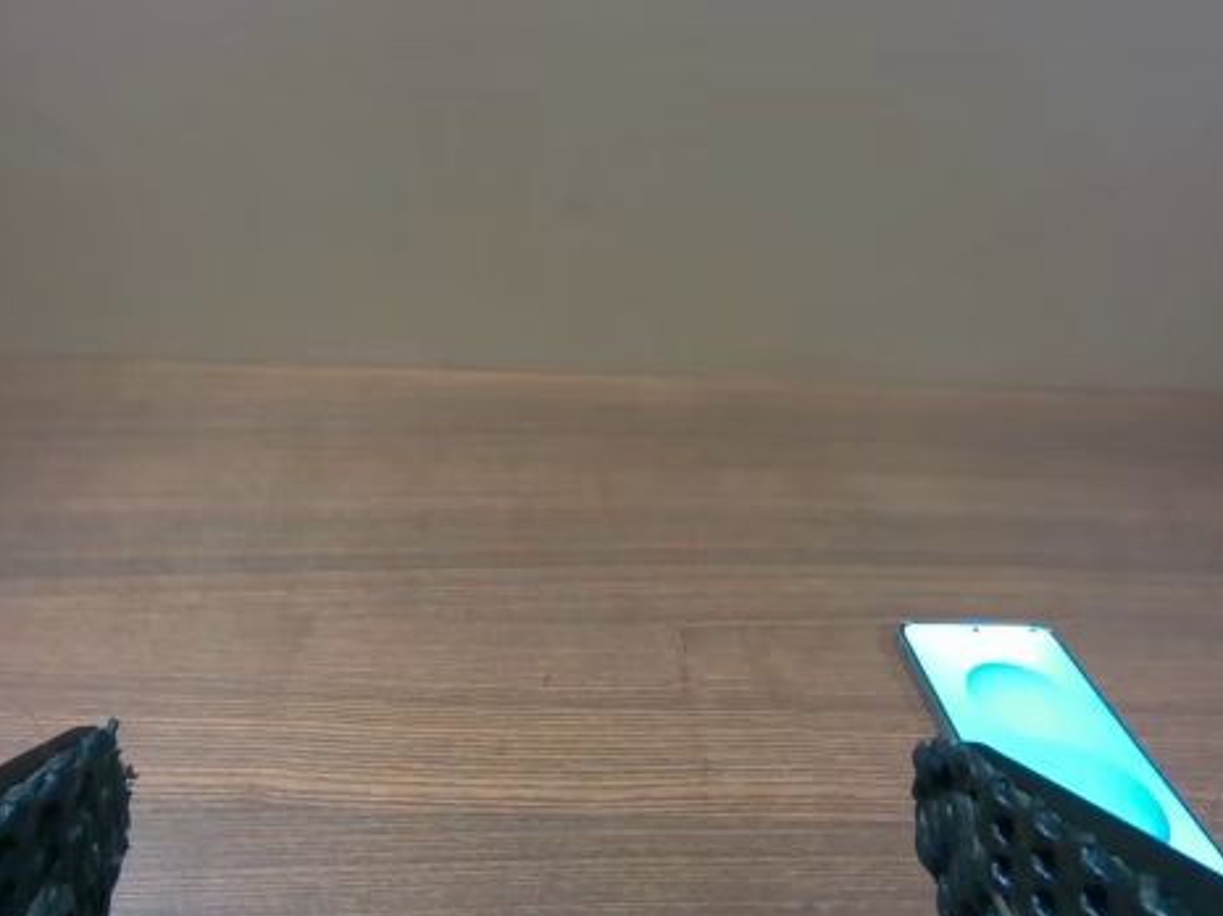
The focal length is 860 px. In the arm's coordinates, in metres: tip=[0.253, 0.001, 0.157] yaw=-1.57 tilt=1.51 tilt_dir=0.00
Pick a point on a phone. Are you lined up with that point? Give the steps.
Phone: pixel (1016, 698)
Where the gripper would land if it went straight down: below the image
Offset right in the image: about 0.200 m
Offset up in the image: about 0.188 m
Image right, in the arm's axes = (cos(yaw), sin(yaw)) = (cos(-1.57), sin(-1.57)) = (0.001, -1.000)
Image up, in the arm's axes = (-sin(yaw), cos(yaw)) = (1.000, 0.001)
Move = offset right * image right + offset up * image up = 0.200 * (0.001, -1.000) + 0.188 * (1.000, 0.001) = (0.188, -0.200) m
Goal = tip + move = (0.253, 0.001) + (0.188, -0.200) = (0.441, -0.199) m
Distance to move = sqrt(0.188^2 + (-0.200)^2) = 0.274 m
Lined up (within 0.02 m)? 0.274 >= 0.02, so no
